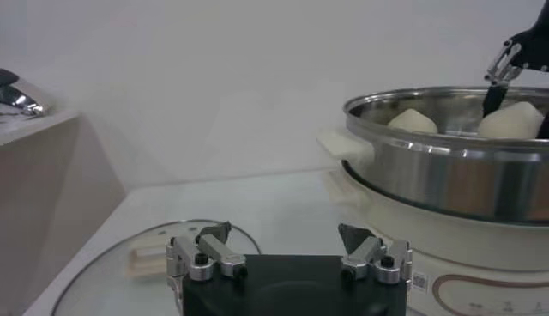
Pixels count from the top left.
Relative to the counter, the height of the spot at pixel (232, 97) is 201 millimeters.
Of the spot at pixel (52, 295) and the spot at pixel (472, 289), the spot at pixel (472, 289) is higher.
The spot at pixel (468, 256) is 107 millimeters above the counter.
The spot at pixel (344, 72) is 237 millimeters above the counter.
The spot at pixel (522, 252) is 121 millimeters above the counter.
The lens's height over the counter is 316 millimeters.
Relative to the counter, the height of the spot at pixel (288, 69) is 252 millimeters.
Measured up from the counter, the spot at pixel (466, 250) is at 114 millimeters.
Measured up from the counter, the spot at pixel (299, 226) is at 0 millimeters.
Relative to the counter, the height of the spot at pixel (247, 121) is 143 millimeters.
